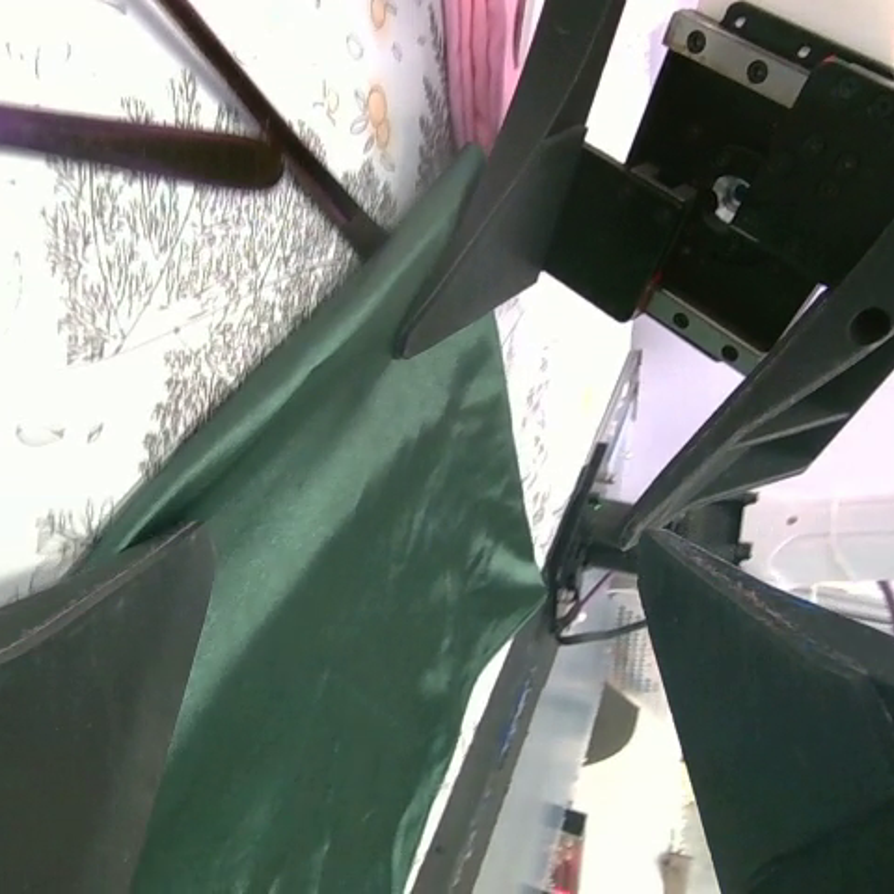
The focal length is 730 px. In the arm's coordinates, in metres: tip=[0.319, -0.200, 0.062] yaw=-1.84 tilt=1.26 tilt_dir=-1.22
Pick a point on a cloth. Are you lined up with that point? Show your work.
Cloth: pixel (354, 488)
Spot straight below the gripper: (239, 511)
Gap right in the picture: about 0.052 m
Gap up in the picture: about -0.012 m (measured in the arm's xy plane; from this camera angle, the point appears above the landing spot)
Picture right, in the arm's axes = (cos(yaw), sin(yaw)) = (cos(-1.84), sin(-1.84)) = (-0.266, -0.964)
Picture up, in the arm's axes = (-sin(yaw), cos(yaw)) = (0.964, -0.266)
Move = gap right * picture right + gap up * picture up = 0.052 * (-0.266, -0.964) + (-0.012) * (0.964, -0.266) = (-0.025, -0.047) m
Goal = tip + move = (0.319, -0.200) + (-0.025, -0.047) = (0.294, -0.247) m
Distance to move = sqrt((-0.025)^2 + (-0.047)^2) = 0.053 m
Lined up (within 0.02 m)? 0.053 >= 0.02, so no
